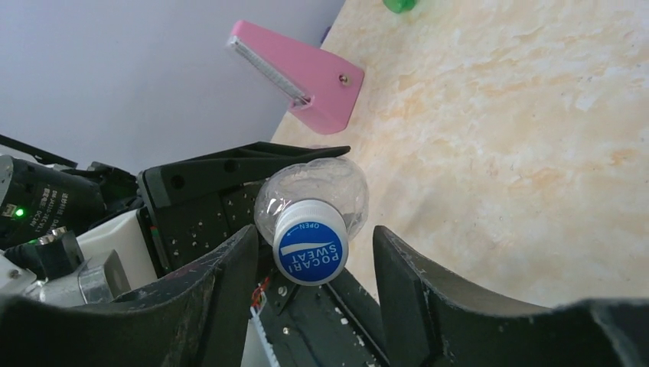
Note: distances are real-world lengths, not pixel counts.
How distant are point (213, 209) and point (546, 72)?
303 mm

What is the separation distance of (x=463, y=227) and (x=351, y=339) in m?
0.165

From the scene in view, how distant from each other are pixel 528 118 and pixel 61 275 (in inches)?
13.40

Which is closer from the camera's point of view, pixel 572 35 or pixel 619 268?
pixel 619 268

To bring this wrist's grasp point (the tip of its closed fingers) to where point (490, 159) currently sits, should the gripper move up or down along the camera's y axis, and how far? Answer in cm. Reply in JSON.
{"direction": "up", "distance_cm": 4.5}

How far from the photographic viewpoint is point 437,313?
6.9 cm

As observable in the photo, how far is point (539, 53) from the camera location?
30.3 cm

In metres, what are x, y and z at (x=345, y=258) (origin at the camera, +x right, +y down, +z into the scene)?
(0.008, 0.028, 0.129)

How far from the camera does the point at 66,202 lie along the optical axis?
0.666 feet

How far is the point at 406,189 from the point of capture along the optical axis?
370 mm

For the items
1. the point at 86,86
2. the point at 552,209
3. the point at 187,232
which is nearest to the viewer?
the point at 187,232

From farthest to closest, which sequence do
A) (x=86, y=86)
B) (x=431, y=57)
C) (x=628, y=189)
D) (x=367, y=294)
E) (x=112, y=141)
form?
(x=112, y=141) → (x=86, y=86) → (x=431, y=57) → (x=367, y=294) → (x=628, y=189)

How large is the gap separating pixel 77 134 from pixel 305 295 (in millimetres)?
535

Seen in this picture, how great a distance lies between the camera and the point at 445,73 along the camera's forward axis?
389 mm

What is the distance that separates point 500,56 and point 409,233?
0.204 m

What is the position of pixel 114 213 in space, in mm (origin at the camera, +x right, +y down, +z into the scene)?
(-142, 19, 222)

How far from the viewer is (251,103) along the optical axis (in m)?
0.741

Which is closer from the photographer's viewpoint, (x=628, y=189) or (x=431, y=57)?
(x=628, y=189)

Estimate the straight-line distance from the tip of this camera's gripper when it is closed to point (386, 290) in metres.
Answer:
0.044

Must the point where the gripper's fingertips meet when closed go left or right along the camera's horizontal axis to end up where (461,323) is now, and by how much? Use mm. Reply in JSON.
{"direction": "right", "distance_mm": 28}

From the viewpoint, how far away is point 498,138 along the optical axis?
305 mm

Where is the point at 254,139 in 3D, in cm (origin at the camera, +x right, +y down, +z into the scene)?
(-16.4, -10.8, 77.2)

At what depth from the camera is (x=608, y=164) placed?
23.1cm

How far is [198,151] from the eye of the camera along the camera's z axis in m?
0.726

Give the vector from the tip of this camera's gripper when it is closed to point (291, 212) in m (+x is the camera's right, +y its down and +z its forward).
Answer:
(-0.010, -0.010, -0.015)

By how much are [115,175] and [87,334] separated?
0.286m

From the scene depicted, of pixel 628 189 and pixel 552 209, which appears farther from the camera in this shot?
pixel 552 209
